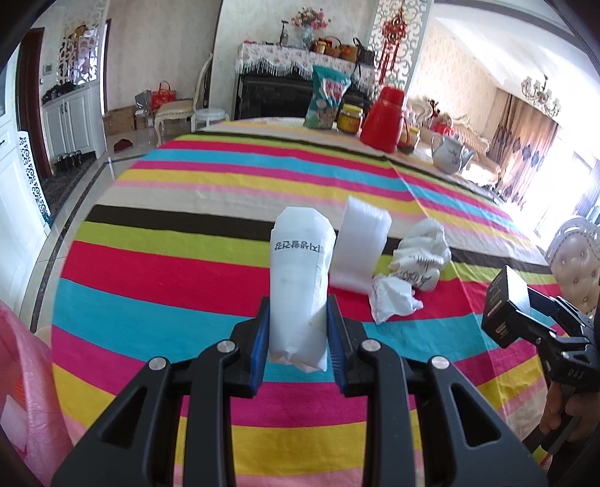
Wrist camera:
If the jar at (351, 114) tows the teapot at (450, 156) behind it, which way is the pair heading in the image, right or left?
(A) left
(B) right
(A)
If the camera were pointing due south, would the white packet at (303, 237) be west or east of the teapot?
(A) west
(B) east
(B)
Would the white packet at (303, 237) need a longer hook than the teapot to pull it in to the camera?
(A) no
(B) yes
(A)
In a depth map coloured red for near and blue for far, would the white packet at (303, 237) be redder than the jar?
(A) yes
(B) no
(A)
